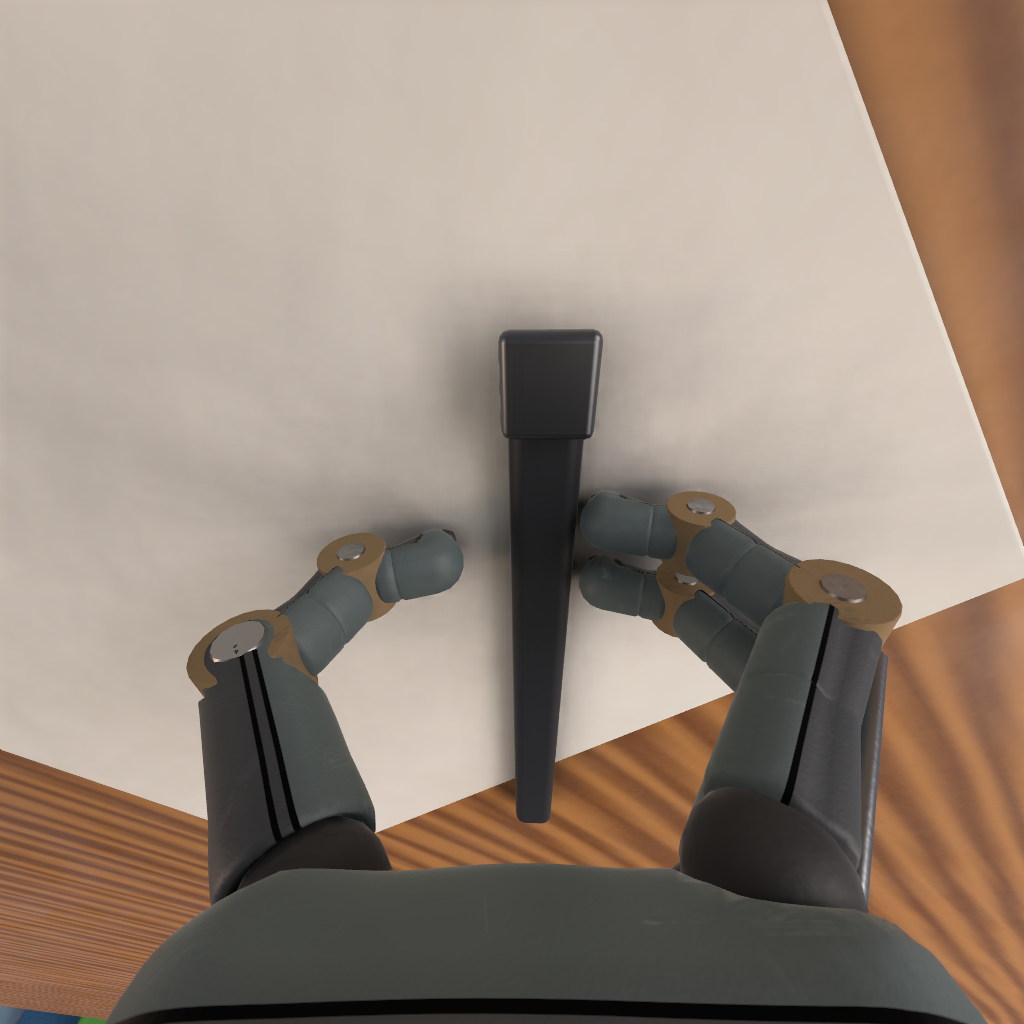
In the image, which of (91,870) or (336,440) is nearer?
(336,440)

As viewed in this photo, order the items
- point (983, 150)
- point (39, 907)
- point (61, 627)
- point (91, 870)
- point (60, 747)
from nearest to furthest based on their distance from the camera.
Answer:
point (983, 150), point (61, 627), point (60, 747), point (91, 870), point (39, 907)

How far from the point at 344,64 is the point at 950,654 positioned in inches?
8.22

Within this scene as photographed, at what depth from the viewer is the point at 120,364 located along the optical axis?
0.288 ft

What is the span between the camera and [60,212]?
0.240ft

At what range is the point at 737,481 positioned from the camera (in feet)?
0.321

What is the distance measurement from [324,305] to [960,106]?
106 mm

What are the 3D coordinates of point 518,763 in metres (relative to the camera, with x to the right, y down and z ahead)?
(0.003, 0.097, 0.164)

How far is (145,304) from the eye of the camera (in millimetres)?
81

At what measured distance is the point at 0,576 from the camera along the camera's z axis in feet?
0.412

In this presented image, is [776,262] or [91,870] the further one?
[91,870]

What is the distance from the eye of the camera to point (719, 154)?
0.215ft

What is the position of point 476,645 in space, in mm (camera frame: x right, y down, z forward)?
(-11, 43, 135)

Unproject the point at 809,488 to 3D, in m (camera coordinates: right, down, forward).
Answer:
(0.069, -0.005, 0.098)

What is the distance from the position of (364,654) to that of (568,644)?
0.067 m

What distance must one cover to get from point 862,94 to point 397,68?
6.9 centimetres

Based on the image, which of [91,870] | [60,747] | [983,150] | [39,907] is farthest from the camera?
[39,907]

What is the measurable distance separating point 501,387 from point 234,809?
7.2cm

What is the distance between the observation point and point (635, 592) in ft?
0.327

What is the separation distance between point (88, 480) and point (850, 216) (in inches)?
6.65

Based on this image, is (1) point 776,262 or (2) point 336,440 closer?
(1) point 776,262

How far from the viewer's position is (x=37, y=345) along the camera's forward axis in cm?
8.6

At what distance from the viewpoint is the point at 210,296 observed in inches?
3.14
